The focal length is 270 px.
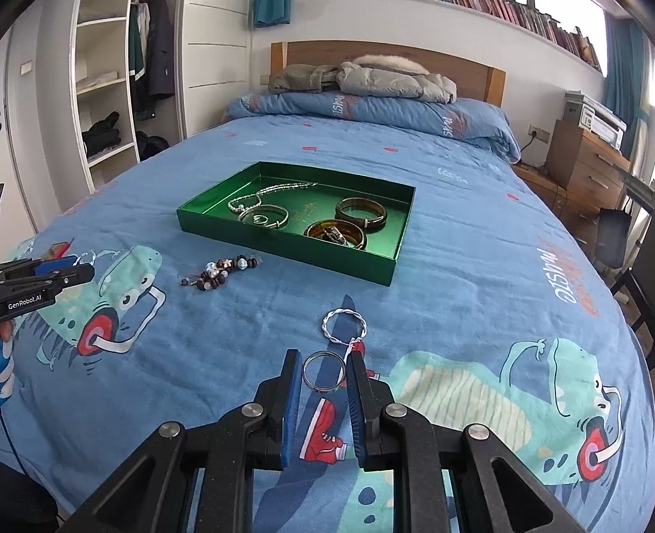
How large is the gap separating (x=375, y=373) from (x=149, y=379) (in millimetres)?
196

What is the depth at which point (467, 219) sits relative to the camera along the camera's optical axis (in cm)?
43.1

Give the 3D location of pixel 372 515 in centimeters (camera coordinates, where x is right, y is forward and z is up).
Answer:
(3.0, 11.9, -16.0)

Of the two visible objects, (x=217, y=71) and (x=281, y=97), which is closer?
(x=281, y=97)

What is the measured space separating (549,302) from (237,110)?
158.1 centimetres

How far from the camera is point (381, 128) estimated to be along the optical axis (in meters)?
1.114

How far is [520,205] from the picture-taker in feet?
1.806

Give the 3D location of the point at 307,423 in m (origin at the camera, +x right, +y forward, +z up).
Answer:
(-0.014, 0.171, -0.111)

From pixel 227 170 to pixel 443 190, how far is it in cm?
46.9

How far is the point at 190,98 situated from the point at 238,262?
1.553 meters

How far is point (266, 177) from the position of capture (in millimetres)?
503

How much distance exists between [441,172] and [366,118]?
0.721 meters

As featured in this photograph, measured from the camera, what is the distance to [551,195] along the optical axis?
1167mm

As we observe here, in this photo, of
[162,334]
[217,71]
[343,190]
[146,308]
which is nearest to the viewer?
[162,334]

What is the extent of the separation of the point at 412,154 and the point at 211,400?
0.803 metres

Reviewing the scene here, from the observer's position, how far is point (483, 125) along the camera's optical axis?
104.8 cm

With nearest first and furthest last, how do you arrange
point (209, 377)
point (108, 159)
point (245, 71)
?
point (209, 377), point (108, 159), point (245, 71)

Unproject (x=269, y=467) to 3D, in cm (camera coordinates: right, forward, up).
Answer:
(-1.5, 5.7, -5.3)

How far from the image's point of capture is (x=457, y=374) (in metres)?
0.193

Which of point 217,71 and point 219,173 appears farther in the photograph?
point 217,71

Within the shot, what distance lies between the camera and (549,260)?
356 millimetres

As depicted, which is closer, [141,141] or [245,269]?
[245,269]

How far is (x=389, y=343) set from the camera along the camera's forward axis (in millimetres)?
225
